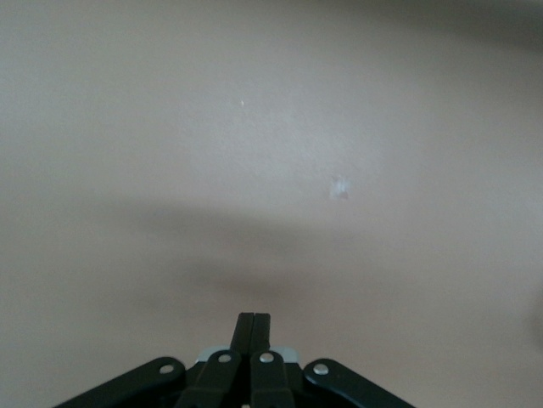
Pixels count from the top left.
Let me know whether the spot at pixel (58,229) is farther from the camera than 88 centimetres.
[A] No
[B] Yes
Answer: A
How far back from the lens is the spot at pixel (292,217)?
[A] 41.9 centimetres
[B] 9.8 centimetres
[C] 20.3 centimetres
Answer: A
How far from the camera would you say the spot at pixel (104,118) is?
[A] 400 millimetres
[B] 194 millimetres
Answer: A
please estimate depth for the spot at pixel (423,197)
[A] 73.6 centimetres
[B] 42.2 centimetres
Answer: B
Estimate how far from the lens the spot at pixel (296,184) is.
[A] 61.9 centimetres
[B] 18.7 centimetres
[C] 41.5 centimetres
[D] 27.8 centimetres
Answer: C
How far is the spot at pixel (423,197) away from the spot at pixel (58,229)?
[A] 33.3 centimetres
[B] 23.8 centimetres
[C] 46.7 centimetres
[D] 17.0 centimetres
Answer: C
